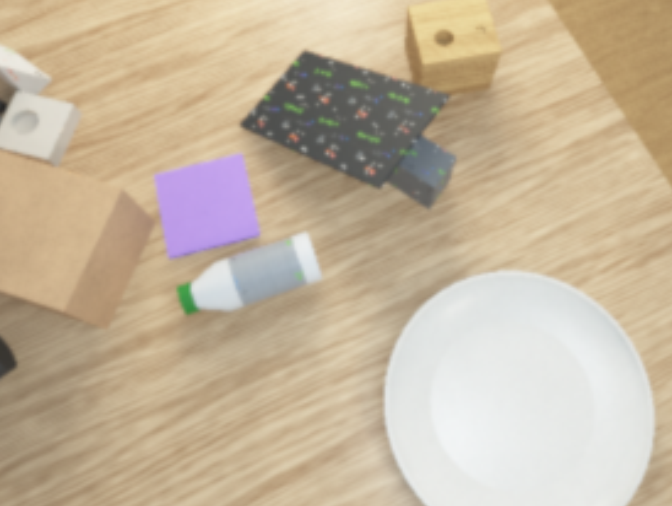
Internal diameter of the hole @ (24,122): 3 cm
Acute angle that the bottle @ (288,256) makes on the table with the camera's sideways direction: 19 degrees
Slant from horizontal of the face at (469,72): 90 degrees
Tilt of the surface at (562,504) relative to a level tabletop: 22 degrees
